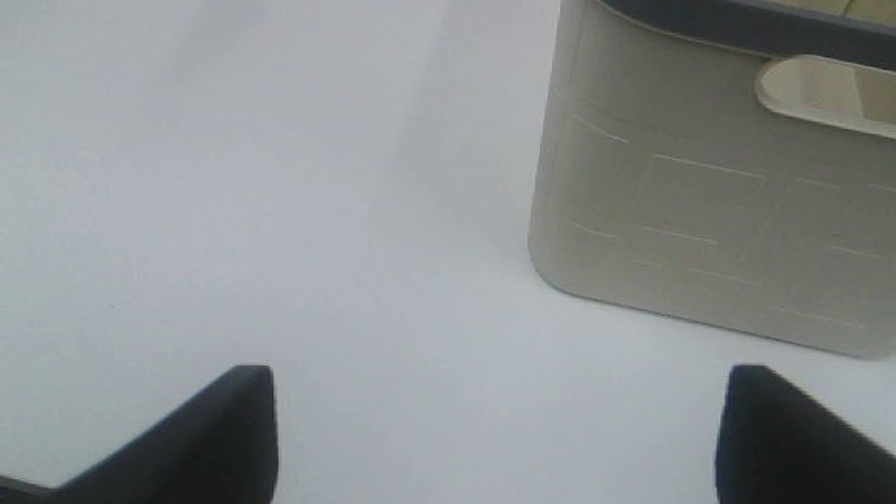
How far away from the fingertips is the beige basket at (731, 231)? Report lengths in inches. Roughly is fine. That's about 11 inches.
